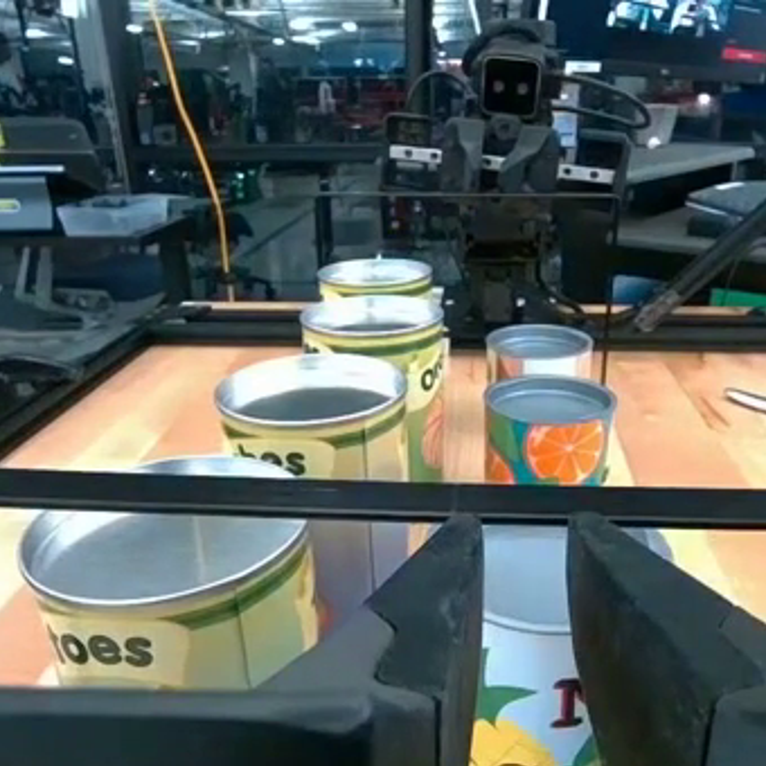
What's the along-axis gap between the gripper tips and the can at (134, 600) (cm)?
3.1
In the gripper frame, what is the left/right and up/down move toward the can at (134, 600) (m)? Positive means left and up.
0.076, -0.032
